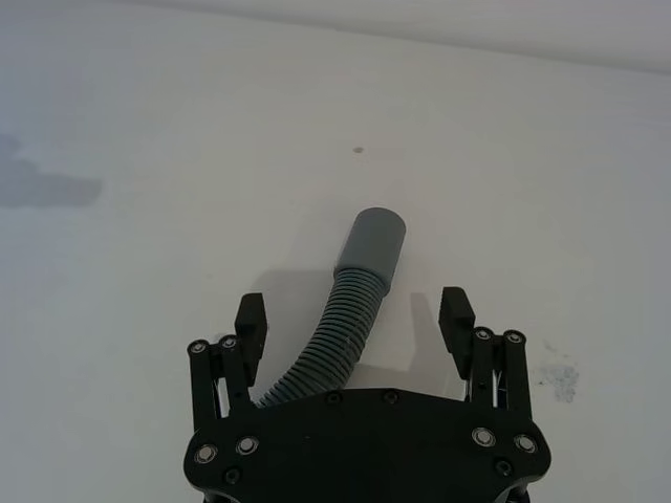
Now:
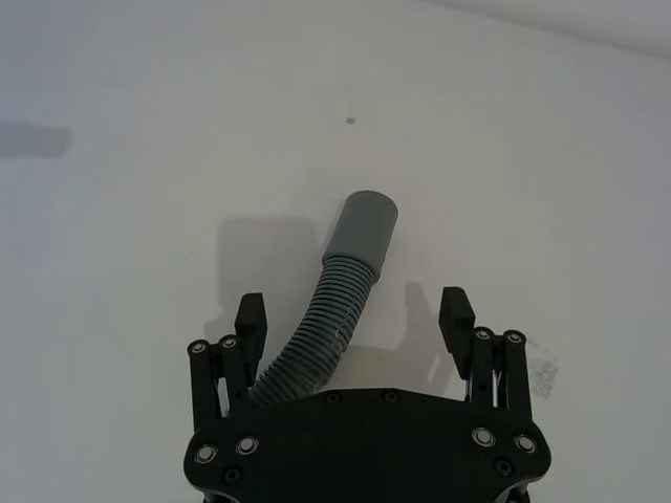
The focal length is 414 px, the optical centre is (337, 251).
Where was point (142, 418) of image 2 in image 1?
[162, 437]
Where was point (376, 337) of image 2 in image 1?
[390, 350]
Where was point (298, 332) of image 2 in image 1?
[310, 343]
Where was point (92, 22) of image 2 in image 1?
[123, 85]
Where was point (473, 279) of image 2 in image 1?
[484, 289]
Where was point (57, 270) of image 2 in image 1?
[86, 301]
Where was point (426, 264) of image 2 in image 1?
[436, 278]
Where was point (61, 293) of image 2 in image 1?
[89, 322]
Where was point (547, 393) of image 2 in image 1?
[570, 398]
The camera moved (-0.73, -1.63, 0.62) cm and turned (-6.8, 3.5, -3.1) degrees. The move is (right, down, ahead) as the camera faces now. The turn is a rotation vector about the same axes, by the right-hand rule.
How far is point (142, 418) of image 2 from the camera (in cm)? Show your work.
Same point in image 1: (162, 437)
Lens distortion: small
Corrected for the turn = (162, 437) rotated by (6.8, -3.5, 3.1) degrees = (131, 375)
Disparity in y = 375 - 418 = -43 px
Pixels from centre = 375 - 251 = 124 px
Depth = (focal length × move down - pixels from centre × move ahead) / disparity = (414 × (-1.63) - 124 × 0.62) / (-43) = (-674.82 - 76.88) / (-43) = -751.7 / (-43) = 17.5 cm
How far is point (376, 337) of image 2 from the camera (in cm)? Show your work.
Same point in image 1: (390, 350)
Lens distortion: small
Corrected for the turn = (390, 350) rotated by (6.8, -3.5, 3.1) degrees = (360, 301)
Disparity in y = 301 - 337 = -36 px
Pixels from centre = 301 - 251 = 50 px
Depth = (focal length × move down - pixels from centre × move ahead) / disparity = (414 × (-1.63) - 50 × 0.62) / (-36) = (-674.82 - 31) / (-36) = -705.82 / (-36) = 19.6 cm
